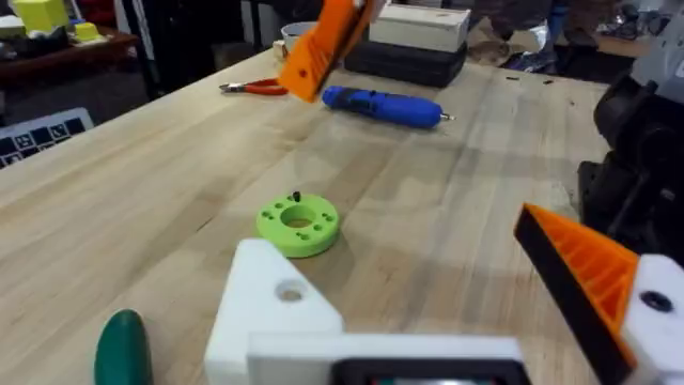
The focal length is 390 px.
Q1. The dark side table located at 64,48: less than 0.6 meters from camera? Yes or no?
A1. no

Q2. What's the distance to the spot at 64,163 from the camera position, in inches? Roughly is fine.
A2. 21 inches

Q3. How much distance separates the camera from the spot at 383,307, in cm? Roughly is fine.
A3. 35 centimeters

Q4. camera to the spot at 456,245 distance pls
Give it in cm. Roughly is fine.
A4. 42 centimeters

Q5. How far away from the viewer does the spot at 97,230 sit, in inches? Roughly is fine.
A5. 17 inches

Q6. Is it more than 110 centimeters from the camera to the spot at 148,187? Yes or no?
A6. no

